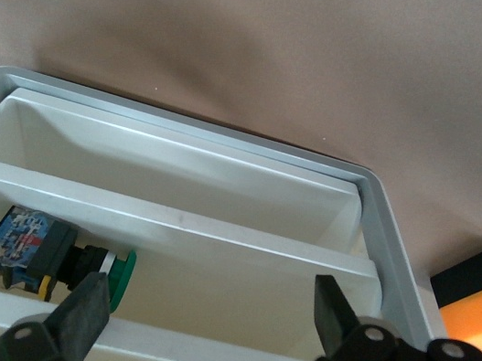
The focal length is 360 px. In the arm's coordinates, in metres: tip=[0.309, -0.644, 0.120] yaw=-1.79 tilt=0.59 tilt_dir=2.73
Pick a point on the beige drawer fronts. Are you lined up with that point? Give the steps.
Beige drawer fronts: at (184, 216)
Spot straight below the gripper: (211, 294)
Gap right in the picture: about -0.021 m
Gap up in the picture: about 0.004 m
Picture right, in the arm's axes = (cos(yaw), sin(yaw)) = (cos(-1.79), sin(-1.79)) = (-0.217, -0.976)
Picture up, in the arm's axes = (-sin(yaw), cos(yaw)) = (0.976, -0.217)
Move = gap right * picture right + gap up * picture up = -0.021 * (-0.217, -0.976) + 0.004 * (0.976, -0.217) = (0.008, 0.020) m
New position = tip + move = (0.309, -0.644) + (0.008, 0.020) = (0.317, -0.624) m
Distance to move = sqrt(0.008^2 + 0.020^2) = 0.022 m
Lined up (within 0.02 m)? 0.022 >= 0.02, so no
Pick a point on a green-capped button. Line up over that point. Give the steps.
Green-capped button: at (57, 256)
Spot straight below the gripper: (211, 294)
Gap right in the picture: about -0.090 m
Gap up in the picture: about -0.010 m (as if seen from straight overhead; perspective puts the point's pixel above the landing spot)
Picture right, in the arm's axes = (cos(yaw), sin(yaw)) = (cos(-1.79), sin(-1.79)) = (-0.217, -0.976)
Picture up, in the arm's axes = (-sin(yaw), cos(yaw)) = (0.976, -0.217)
Move = gap right * picture right + gap up * picture up = -0.090 * (-0.217, -0.976) + (-0.010) * (0.976, -0.217) = (0.010, 0.090) m
New position = tip + move = (0.309, -0.644) + (0.010, 0.090) = (0.319, -0.554) m
Distance to move = sqrt(0.010^2 + 0.090^2) = 0.091 m
Lined up already (within 0.02 m)? 0.091 >= 0.02, so no
